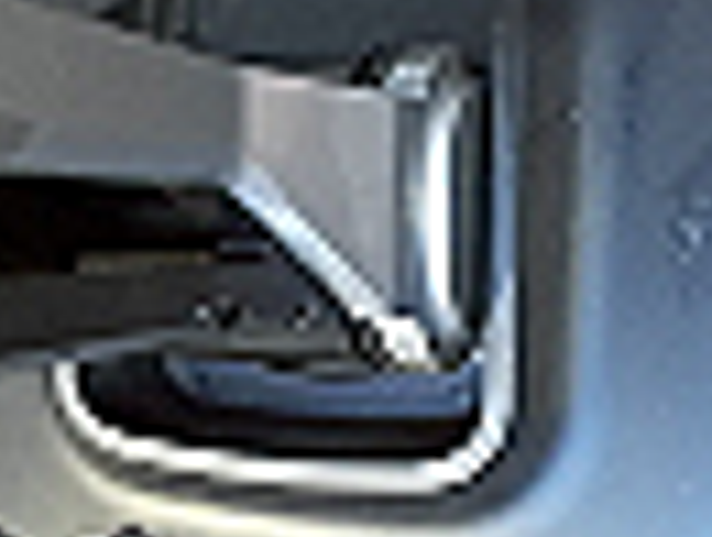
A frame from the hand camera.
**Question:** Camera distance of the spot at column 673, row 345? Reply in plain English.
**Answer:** The spot at column 673, row 345 has a depth from the camera of 39.6 cm.

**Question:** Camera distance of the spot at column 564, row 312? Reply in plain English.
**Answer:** The spot at column 564, row 312 has a depth from the camera of 41.3 cm.

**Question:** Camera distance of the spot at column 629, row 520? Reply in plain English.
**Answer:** The spot at column 629, row 520 has a depth from the camera of 39.2 cm.

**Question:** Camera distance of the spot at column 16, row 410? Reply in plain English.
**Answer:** The spot at column 16, row 410 has a depth from the camera of 50.8 cm.

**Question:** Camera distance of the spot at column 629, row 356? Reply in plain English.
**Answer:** The spot at column 629, row 356 has a depth from the camera of 40.2 cm.

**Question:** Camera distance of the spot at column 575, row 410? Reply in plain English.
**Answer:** The spot at column 575, row 410 has a depth from the camera of 40.8 cm.

